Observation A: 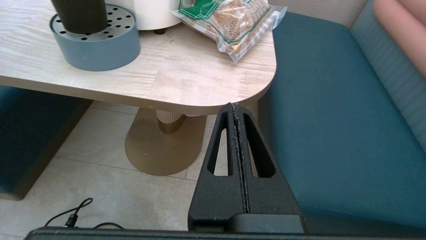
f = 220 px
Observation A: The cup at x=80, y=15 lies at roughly 283 millimeters from the camera.
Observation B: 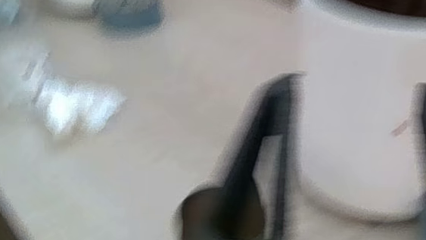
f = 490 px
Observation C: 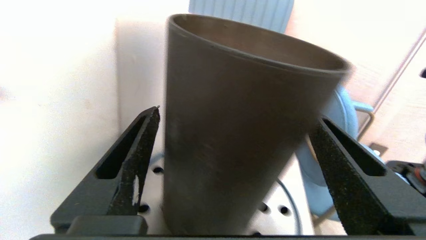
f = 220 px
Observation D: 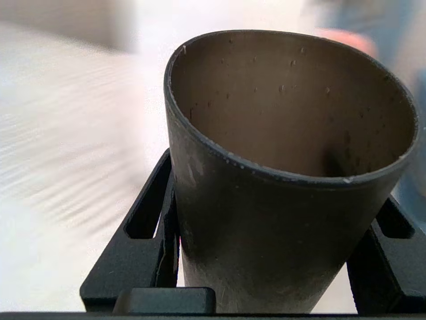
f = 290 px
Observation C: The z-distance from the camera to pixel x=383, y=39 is 1015 millimeters.
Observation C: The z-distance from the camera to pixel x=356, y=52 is 1054 millimeters.
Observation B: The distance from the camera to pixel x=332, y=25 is 468 millimeters.
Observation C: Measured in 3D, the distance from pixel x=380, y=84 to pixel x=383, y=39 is 225 millimeters.
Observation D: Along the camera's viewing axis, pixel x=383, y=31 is 1088 millimeters out.
